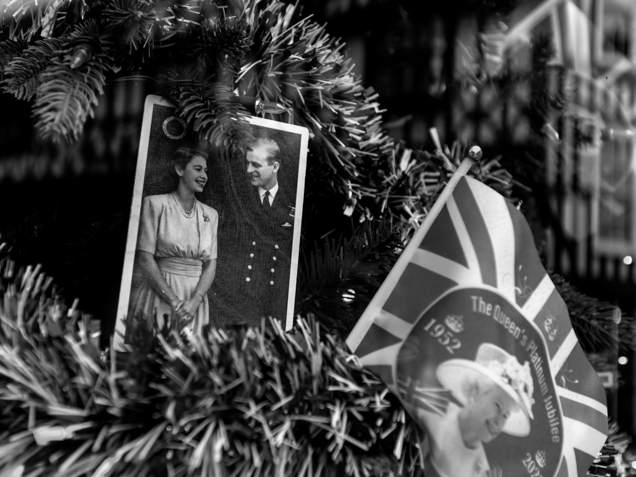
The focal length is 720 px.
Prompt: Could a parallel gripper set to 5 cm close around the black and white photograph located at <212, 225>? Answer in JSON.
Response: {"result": false}

